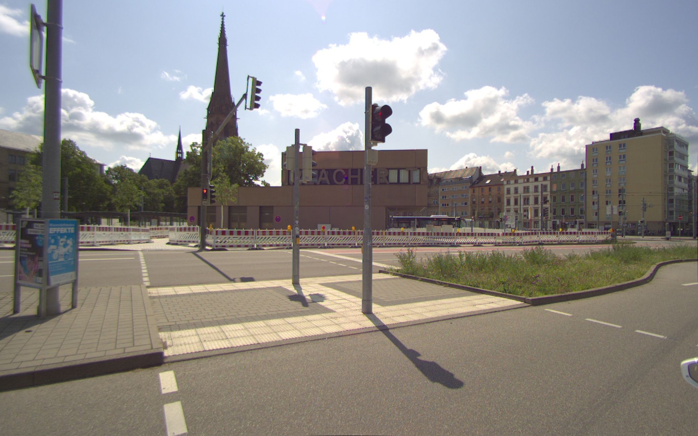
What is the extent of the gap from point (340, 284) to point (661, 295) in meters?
6.77

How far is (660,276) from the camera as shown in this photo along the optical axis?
1020 cm

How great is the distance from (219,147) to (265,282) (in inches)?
2990

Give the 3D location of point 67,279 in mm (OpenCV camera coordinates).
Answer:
(-4088, 816, 5157)

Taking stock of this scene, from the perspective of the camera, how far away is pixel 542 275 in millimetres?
8415

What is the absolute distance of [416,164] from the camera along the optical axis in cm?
3054

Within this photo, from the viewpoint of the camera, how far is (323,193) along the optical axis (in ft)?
104

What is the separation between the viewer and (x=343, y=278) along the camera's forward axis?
902cm

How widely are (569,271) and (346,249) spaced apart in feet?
33.1

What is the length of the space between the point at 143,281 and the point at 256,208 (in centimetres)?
2476

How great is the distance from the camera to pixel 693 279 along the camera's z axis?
9867 mm

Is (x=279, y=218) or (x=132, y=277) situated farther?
(x=279, y=218)

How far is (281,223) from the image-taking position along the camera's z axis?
32.1 m

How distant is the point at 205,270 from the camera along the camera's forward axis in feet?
32.7

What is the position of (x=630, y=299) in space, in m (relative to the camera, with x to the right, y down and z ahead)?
(5.58, 1.51, 7.16)

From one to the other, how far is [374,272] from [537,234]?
1024 inches

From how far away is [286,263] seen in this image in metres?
11.8

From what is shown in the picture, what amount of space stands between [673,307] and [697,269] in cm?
808

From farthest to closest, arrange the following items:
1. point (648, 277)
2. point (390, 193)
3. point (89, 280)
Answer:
point (390, 193) > point (648, 277) > point (89, 280)

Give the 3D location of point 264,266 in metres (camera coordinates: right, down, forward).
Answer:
(-2.67, 1.36, 10.97)

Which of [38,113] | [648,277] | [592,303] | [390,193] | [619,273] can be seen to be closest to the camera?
[38,113]

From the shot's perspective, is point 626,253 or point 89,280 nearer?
point 89,280
